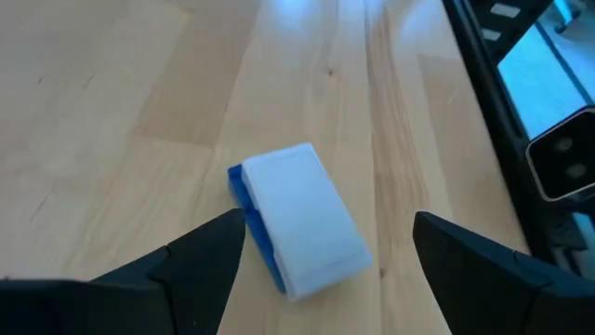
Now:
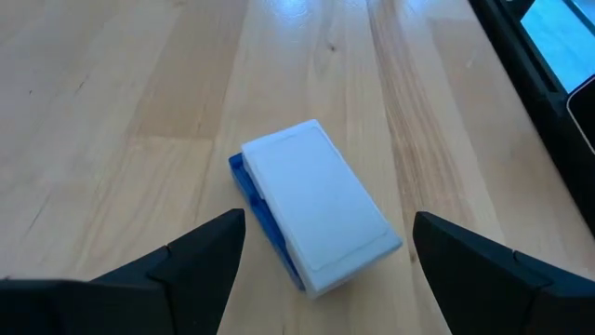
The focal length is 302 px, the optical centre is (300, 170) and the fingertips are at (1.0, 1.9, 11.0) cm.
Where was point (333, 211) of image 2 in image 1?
[318, 227]
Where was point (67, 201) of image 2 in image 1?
[70, 194]
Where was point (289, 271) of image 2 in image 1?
[274, 276]
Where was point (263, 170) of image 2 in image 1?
[260, 184]
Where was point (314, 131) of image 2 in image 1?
[308, 154]
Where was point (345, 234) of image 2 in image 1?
[326, 249]
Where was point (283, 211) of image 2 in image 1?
[274, 223]
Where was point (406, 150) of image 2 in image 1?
[386, 176]
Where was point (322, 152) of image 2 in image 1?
[312, 174]
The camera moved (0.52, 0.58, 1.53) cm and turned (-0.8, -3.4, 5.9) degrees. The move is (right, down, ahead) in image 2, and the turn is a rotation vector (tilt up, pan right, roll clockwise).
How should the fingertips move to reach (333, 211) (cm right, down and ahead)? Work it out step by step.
Same point in image 1: (318, 227)
Lens distortion: small, but the parallax is too slight for a reliable depth
Depth ≈ 10.6 cm
Right of the camera = (x - centre x) · depth / focal length = (333 - 300) · 10.6 / 302 = 1.2 cm
Down from the camera = (y - centre y) · depth / focal length = (211 - 170) · 10.6 / 302 = 1.4 cm
Offset = (right, down, depth) - fingertips = (1.2, 1.4, 10.6) - (1.0, 1.9, 11.0) = (0.2, -0.5, -0.4) cm
Between the fingers? yes
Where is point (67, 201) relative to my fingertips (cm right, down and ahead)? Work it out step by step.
Same point in image 1: (70, 194)
Lens distortion: small
With the camera's turn undone = (70, 194) rotated by (0.8, 3.4, -5.9) degrees = (101, 210)
Disparity in x = 101 - 67 = 34 px
Pixels from centre = 101 - 300 = -199 px
Depth = (focal length · move right - pixels from centre · move ahead) / disparity = (302 · 0.52 - (-199) · 1.53) / 34 = (157.04 - (-304.47)) / 34 = 461.51 / 34 = 13.6 cm
Right of the camera = (x - centre x) · depth / focal length = (67 - 300) · 13.6 / 302 = -10.5 cm
Down from the camera = (y - centre y) · depth / focal length = (201 - 170) · 13.6 / 302 = 1.4 cm
Offset = (right, down, depth) - fingertips = (-10.5, 1.4, 13.6) - (1.0, 1.9, 11.0) = (-11.5, -0.5, 2.6) cm
Between the fingers? no
